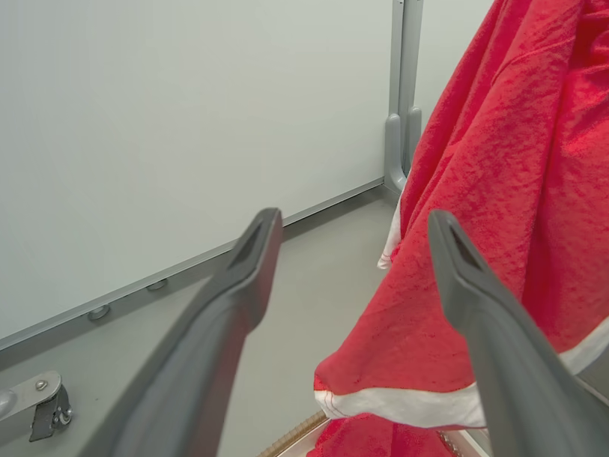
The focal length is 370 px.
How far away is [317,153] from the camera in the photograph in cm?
74.1

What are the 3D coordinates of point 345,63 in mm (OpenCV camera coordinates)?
(79, -315, 665)

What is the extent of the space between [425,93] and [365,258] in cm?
41.3

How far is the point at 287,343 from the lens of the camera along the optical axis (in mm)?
647

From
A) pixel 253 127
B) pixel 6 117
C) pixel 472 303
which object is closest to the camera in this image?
pixel 472 303

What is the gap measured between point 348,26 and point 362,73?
0.095m

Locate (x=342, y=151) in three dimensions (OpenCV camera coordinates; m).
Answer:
(0.085, -0.167, 0.773)

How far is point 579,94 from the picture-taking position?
0.459ft

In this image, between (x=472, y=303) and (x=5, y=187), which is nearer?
(x=472, y=303)

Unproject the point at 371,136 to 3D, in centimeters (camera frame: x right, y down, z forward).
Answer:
(15.1, -20.7, 79.2)

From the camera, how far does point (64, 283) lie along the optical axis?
2.020 feet

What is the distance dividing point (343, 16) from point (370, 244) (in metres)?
0.466

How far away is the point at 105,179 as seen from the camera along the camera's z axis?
1.850ft

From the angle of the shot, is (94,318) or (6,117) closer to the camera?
(6,117)

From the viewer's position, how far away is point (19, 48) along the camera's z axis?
0.432 meters

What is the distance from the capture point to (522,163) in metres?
0.150

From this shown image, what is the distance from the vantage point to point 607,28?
5.17 inches

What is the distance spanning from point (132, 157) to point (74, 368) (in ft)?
1.218

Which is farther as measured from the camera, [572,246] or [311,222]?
[311,222]

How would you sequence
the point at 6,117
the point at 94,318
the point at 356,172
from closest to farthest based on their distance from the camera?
the point at 6,117 < the point at 94,318 < the point at 356,172

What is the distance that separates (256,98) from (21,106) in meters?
0.316

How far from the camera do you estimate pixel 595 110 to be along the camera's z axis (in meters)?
0.138

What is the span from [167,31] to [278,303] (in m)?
0.486
